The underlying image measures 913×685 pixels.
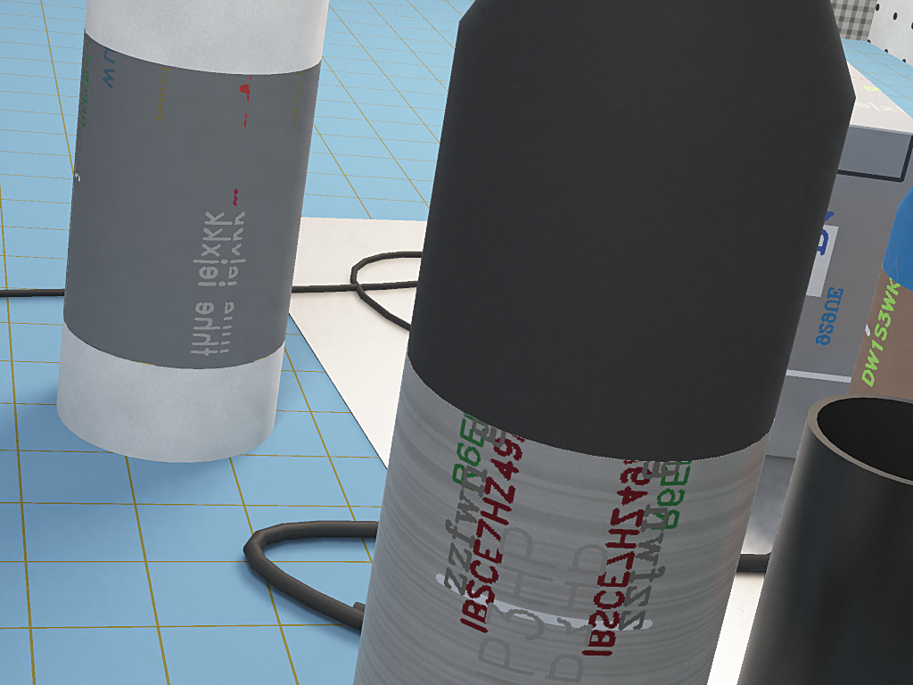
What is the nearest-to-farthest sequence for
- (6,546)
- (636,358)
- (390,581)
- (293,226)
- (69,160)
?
1. (636,358)
2. (390,581)
3. (6,546)
4. (293,226)
5. (69,160)

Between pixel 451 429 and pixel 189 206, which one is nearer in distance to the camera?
pixel 451 429

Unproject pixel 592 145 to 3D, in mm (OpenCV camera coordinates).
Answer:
(27, -39, 342)

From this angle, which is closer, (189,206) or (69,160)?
(189,206)

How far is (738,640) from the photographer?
60.5 cm

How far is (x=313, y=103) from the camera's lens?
0.64 meters

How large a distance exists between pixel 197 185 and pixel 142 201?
0.02 m

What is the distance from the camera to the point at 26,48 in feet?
3.86

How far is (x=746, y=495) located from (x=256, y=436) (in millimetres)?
324

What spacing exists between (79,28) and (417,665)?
0.94 meters

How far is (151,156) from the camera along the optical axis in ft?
2.02

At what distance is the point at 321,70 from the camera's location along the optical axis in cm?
124.7

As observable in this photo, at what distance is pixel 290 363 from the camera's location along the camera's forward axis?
0.76m

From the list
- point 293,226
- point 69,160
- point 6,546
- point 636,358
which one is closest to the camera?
point 636,358

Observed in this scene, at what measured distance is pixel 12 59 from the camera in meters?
1.15

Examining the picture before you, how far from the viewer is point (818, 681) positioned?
0.52 metres

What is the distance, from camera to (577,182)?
0.35 meters

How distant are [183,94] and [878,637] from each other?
0.977 feet

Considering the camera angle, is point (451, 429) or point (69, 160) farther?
point (69, 160)

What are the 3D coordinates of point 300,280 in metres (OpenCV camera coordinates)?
(-0.078, -0.031, 0.856)

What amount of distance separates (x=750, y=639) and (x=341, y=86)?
73.8 cm

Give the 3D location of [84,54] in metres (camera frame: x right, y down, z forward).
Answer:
(-0.136, -0.105, 0.628)

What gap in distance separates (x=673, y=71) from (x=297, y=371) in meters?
0.44
